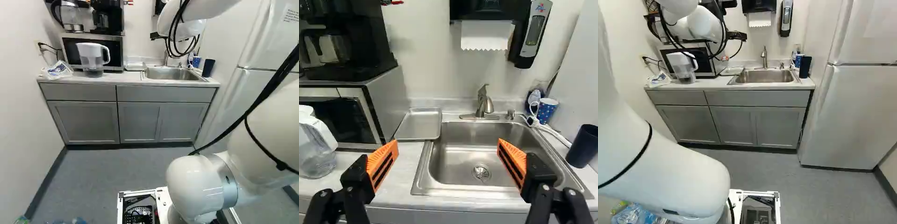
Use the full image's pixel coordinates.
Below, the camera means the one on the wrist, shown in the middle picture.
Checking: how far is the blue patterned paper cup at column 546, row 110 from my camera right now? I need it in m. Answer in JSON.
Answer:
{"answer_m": 0.696}
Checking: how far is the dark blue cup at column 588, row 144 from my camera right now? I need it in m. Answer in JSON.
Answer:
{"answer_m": 0.438}
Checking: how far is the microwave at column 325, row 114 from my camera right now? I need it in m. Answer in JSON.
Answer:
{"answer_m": 0.471}
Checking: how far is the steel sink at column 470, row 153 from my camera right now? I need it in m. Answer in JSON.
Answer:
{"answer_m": 0.818}
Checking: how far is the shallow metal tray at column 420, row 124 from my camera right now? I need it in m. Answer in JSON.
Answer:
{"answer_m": 0.752}
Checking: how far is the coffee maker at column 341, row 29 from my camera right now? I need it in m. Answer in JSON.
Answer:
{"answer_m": 0.457}
